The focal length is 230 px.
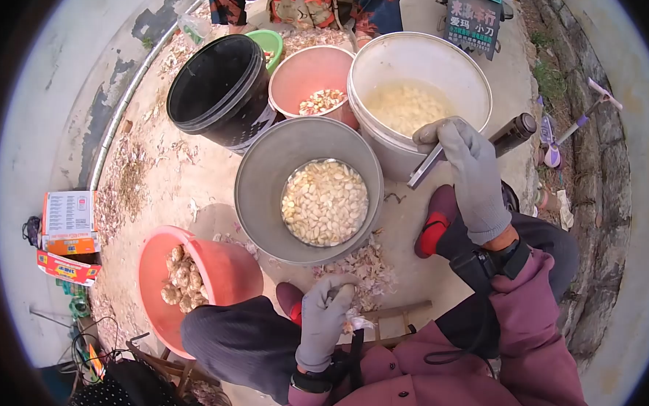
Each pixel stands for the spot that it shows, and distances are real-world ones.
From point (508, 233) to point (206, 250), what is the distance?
586mm

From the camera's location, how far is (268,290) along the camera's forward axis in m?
0.735

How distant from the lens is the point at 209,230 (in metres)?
0.812

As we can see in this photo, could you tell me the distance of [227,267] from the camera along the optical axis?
21.84 inches

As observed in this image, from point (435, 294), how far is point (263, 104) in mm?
776

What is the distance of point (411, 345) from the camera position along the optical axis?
333 millimetres

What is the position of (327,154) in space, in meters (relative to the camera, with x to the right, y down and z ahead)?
(0.007, -0.135, 0.617)

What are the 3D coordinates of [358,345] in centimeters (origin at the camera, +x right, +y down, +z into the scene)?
(6.6, 29.8, 40.2)

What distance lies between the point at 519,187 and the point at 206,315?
100.5cm

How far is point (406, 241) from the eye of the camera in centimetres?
67.5

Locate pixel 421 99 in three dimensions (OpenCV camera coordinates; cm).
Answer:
(28.5, -31.2, 58.3)

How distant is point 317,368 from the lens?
0.846ft

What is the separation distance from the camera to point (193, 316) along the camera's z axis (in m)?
0.266

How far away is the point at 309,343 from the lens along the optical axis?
0.881 feet

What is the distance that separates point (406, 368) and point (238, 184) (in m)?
0.471

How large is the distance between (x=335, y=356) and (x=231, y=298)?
1.116ft

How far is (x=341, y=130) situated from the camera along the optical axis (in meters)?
0.448
